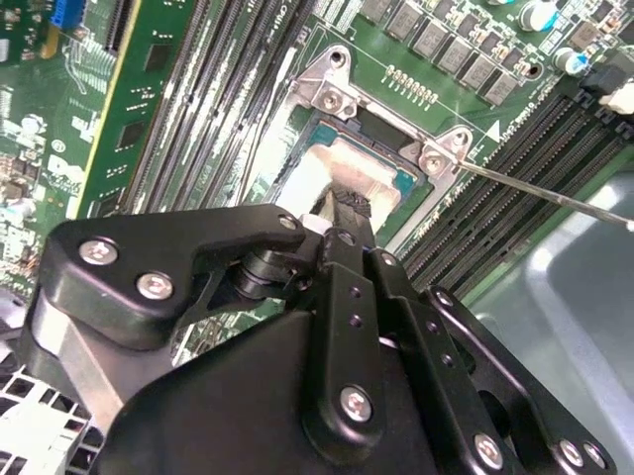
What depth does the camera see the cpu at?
152 millimeters

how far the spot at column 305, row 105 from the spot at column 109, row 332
109 millimeters

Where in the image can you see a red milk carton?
I can't answer that: there isn't a red milk carton in the photo.

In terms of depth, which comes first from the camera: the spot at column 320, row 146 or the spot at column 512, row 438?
The spot at column 512, row 438

